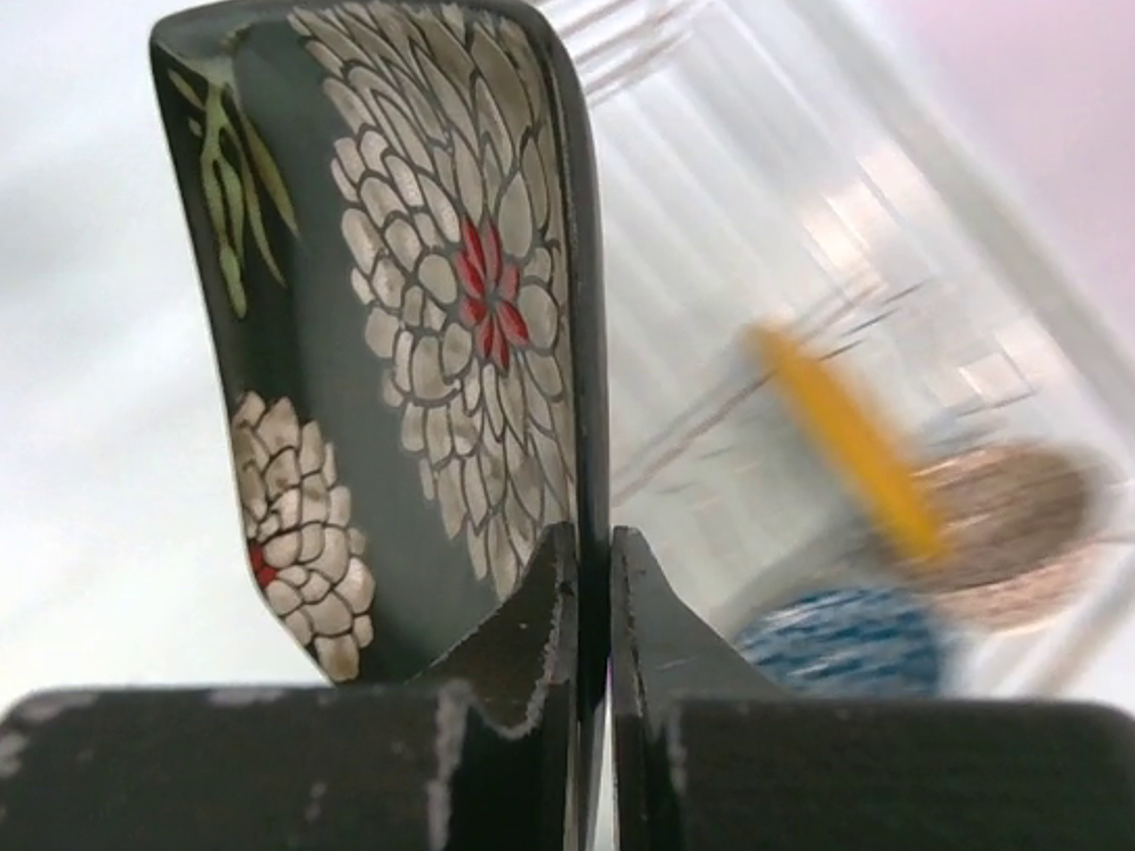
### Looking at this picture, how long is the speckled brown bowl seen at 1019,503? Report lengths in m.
0.099 m

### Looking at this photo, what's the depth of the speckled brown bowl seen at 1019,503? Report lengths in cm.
41.8 cm

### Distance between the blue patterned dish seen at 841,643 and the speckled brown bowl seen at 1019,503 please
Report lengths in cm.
11.6 cm

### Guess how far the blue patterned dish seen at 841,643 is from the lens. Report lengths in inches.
16.6 in

